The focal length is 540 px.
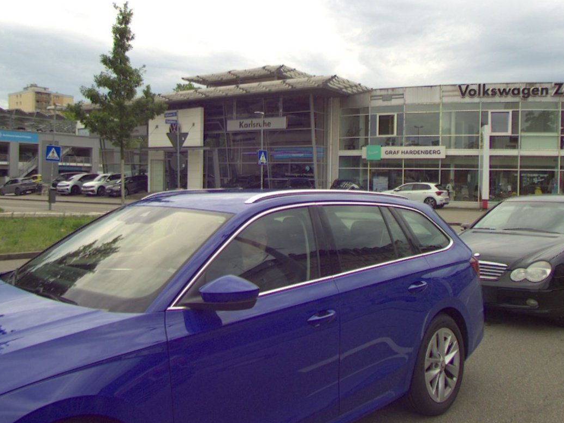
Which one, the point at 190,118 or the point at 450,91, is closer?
the point at 450,91

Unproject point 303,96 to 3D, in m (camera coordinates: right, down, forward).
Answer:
(1.55, -8.11, 39.97)

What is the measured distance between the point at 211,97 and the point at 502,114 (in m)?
19.7

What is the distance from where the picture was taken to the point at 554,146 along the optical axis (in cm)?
3392

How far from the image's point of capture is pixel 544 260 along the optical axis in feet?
20.6

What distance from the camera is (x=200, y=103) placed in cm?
4239

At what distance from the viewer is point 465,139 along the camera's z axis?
36.9 m

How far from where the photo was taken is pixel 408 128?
3960cm

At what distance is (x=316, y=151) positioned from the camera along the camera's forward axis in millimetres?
38105

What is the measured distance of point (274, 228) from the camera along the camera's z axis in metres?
3.26

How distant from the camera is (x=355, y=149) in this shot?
36.7m

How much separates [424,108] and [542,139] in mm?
6850

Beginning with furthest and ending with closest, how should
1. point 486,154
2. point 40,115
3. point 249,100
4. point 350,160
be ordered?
point 40,115, point 249,100, point 350,160, point 486,154

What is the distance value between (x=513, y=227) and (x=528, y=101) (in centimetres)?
3082

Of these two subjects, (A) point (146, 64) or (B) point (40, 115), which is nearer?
(A) point (146, 64)

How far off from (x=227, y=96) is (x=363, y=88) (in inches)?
358

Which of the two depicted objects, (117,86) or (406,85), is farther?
(406,85)

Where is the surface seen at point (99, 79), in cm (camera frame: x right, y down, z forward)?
(-549, -383, 1563)

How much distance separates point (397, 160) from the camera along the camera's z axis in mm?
36793

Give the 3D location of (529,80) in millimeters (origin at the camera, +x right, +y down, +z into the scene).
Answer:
(14413, -7444, 33568)

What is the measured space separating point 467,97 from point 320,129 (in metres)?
9.36

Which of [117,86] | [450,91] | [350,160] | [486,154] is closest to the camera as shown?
[117,86]

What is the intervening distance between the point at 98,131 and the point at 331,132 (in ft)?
77.2
